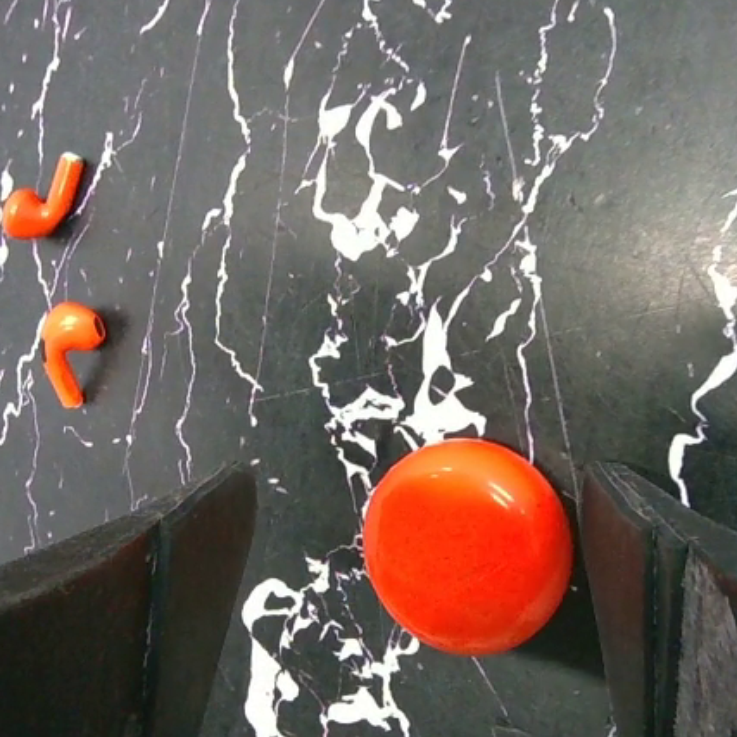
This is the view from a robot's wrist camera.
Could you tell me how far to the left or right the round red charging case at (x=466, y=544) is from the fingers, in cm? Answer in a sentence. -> For the fingers to line up with the round red charging case, the hand should shift 1.1 centimetres right.
